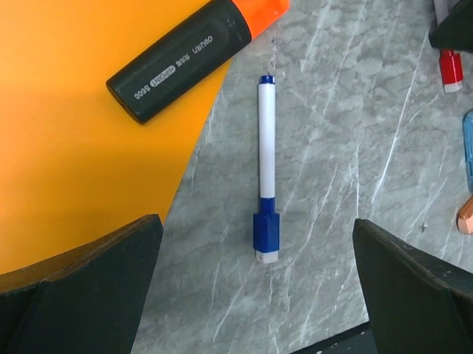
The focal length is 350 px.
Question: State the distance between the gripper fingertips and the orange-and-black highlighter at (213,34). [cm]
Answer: I estimate 9.4 centimetres.

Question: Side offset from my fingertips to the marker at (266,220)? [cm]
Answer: 0.3 centimetres right.

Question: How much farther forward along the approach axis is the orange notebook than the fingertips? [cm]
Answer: The orange notebook is 2.1 centimetres ahead.

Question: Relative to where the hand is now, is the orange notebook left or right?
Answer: I'm going with left.

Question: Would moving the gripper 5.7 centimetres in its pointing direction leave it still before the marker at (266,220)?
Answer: No.

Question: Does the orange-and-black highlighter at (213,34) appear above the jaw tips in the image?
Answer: Yes.

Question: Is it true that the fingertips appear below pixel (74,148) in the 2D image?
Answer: Yes.

